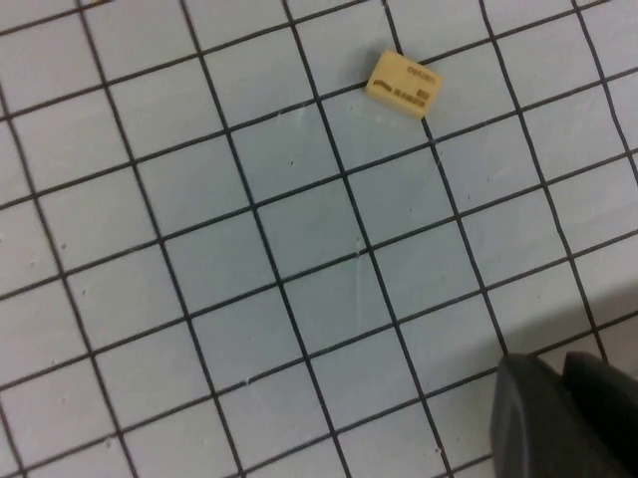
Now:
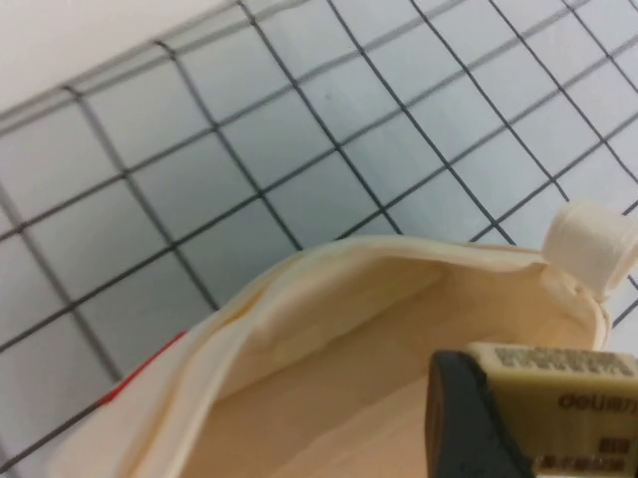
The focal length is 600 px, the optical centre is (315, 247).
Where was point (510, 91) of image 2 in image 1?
out of view
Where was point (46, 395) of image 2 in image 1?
out of view
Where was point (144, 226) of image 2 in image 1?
out of view
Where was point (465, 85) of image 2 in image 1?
out of view
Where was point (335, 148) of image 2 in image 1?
out of view
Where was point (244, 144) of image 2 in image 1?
out of view
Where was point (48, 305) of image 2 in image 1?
out of view
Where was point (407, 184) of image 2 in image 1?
out of view
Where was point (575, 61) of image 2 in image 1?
out of view
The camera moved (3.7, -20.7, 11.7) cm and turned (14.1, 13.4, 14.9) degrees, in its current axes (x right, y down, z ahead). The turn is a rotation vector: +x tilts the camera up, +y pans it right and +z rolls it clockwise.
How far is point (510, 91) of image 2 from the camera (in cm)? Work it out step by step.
In image 1: out of view, so can't triangulate
Estimated depth ≈ 38.9 cm
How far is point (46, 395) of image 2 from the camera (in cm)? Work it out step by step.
In image 1: out of view, so can't triangulate
Estimated depth ≈ 25.6 cm
